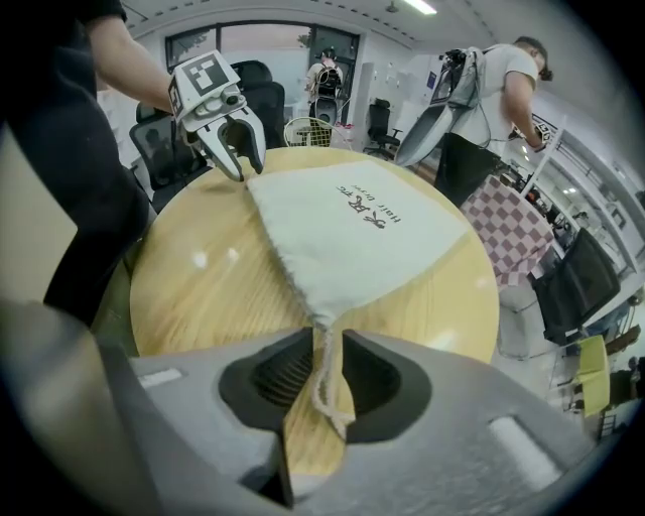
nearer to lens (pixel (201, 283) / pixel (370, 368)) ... pixel (370, 368)
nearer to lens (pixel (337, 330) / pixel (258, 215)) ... pixel (337, 330)
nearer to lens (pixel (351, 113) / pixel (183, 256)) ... pixel (183, 256)
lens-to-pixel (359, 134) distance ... 290 cm
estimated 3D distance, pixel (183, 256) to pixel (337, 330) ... 20 cm
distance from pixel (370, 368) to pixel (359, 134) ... 403 cm
